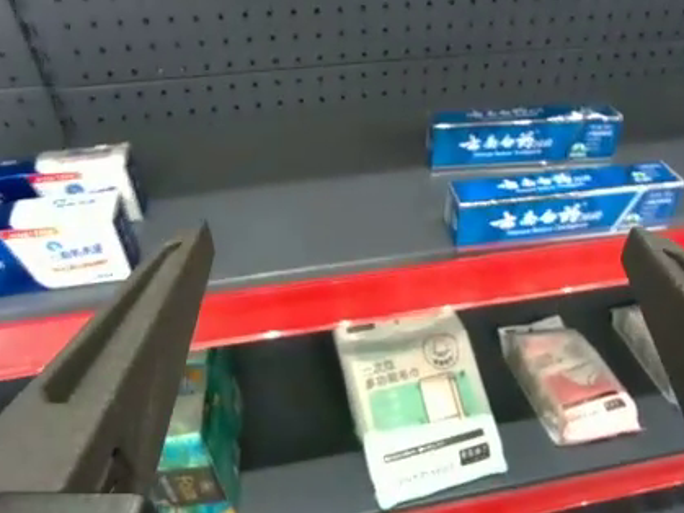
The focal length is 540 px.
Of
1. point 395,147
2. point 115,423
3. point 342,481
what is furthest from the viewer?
point 342,481

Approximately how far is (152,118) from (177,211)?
195mm

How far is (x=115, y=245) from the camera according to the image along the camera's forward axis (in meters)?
0.39

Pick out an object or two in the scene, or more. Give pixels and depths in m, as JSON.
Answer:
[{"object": "packets", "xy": [415, 405], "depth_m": 0.677}]

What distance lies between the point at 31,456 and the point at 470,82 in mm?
642

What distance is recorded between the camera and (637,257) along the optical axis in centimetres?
11.9

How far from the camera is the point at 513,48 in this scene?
62.2 centimetres

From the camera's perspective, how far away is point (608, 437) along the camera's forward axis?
70.3cm

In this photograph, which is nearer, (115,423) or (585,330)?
(115,423)

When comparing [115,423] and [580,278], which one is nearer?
[115,423]

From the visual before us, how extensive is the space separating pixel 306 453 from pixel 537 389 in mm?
339

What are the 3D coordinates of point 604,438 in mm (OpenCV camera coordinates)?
(366, 254, 709)

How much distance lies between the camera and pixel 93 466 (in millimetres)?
77

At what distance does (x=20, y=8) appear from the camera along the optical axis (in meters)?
0.55

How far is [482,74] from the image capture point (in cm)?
63.2

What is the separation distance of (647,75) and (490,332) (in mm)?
436

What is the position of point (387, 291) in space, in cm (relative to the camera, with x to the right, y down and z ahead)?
(3.5, 2.7, 40.1)

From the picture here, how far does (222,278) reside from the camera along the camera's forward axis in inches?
15.67
